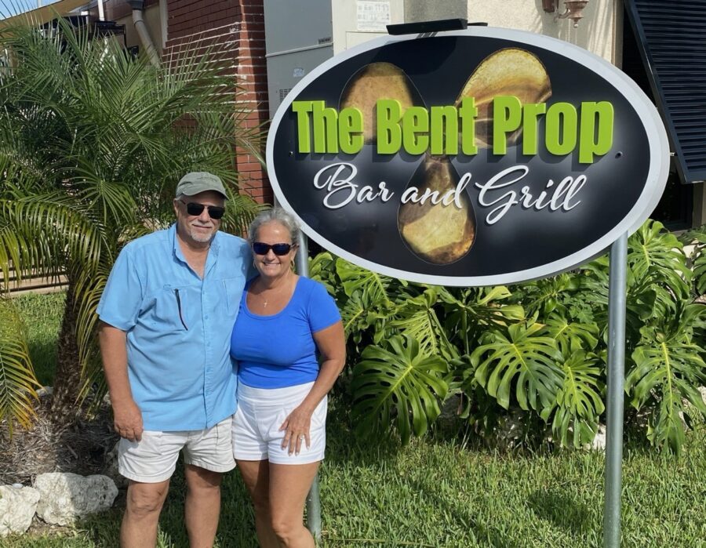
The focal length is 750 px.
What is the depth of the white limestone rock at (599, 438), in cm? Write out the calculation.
Endpoints: (601, 424), (598, 450)
Real size ≈ 16.4 cm
Size in pixels = √((601 - 598)² + (450 - 424)²) = 26 px
Depth = focal length × real size / size in pixels = 750 × 16.4 / 26 = 473.1 cm
